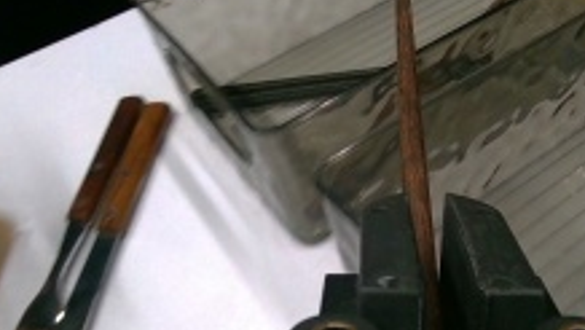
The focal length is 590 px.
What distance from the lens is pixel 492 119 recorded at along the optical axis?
0.806 feet

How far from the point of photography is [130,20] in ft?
1.553

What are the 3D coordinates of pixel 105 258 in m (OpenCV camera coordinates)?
(-0.091, 0.047, 0.301)

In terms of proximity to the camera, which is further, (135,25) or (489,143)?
(135,25)

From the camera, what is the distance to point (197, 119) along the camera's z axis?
0.366 m

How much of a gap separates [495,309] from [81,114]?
1.218 ft

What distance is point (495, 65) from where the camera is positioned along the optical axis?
0.742 feet

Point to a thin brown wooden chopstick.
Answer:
(414, 146)

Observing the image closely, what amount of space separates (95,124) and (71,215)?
8.6cm

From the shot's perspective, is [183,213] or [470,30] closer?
[470,30]

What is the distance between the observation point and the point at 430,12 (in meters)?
0.393

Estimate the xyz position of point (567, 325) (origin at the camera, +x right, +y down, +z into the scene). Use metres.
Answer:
(0.033, 0.019, 0.065)

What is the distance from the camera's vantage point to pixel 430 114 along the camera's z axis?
0.726 ft

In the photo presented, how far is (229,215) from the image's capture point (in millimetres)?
307

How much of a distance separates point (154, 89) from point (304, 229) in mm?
179

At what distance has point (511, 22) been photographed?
0.855 ft

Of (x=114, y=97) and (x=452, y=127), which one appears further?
(x=114, y=97)

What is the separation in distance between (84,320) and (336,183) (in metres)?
0.146
